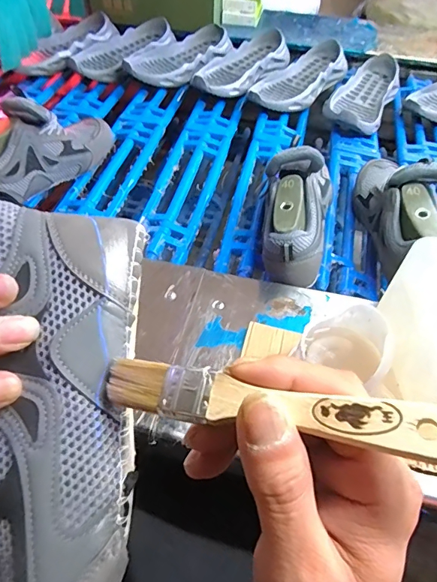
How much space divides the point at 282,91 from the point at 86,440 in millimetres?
903

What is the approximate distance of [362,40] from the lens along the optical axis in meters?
1.07

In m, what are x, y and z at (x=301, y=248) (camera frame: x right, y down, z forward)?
(0.103, -0.053, 0.528)

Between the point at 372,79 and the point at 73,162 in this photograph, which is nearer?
the point at 73,162

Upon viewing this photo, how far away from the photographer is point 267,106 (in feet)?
2.84

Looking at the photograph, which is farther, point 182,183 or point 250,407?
point 182,183

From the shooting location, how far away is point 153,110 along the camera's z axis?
2.951 ft

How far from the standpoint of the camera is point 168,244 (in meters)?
0.65

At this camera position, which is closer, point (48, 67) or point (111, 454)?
point (111, 454)

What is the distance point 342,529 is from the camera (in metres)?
0.17

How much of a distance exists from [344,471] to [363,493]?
1.1 centimetres

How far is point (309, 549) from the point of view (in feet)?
0.52

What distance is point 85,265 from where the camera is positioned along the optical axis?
0.24 meters

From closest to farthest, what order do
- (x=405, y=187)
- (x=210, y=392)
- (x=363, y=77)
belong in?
(x=210, y=392)
(x=405, y=187)
(x=363, y=77)

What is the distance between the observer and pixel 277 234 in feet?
1.71

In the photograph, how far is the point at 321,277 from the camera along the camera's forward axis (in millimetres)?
591

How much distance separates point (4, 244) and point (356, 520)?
217 millimetres

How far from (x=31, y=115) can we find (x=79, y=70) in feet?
1.25

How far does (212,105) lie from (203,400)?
85.2cm

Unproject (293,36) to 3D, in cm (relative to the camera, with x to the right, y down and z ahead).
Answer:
(19.1, -65.2, 108.4)

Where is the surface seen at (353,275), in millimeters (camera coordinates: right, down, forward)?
(195, -22, 615)

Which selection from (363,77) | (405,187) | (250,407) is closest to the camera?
(250,407)
